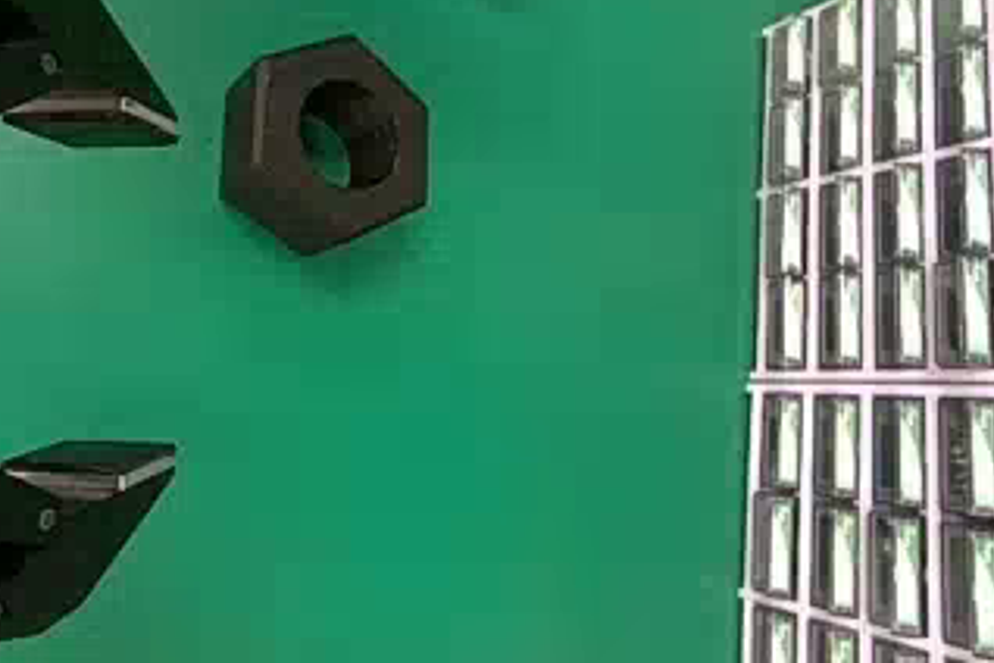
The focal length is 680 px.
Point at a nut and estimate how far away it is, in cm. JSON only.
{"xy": [326, 82], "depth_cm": 29.7}
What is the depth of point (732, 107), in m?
0.587
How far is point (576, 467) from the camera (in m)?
0.439
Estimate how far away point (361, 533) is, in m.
0.342
